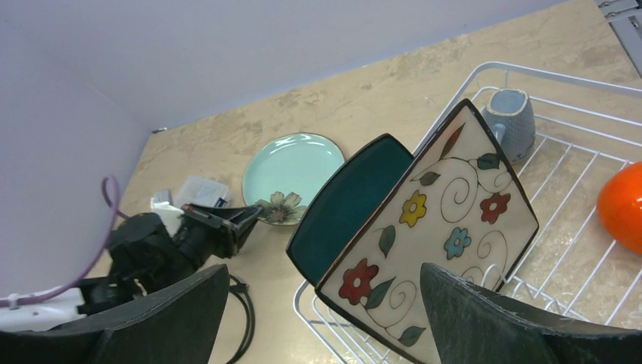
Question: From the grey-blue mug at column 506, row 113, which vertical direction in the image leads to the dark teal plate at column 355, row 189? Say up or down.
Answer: down

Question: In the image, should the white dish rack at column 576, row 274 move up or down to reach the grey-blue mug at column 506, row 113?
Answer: up

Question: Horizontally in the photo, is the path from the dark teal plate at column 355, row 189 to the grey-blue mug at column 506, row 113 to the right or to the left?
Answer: right

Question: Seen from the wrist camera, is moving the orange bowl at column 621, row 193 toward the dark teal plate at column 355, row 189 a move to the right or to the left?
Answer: left

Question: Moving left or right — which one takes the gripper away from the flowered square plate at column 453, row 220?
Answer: left

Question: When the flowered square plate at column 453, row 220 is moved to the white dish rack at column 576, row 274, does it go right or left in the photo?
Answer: right

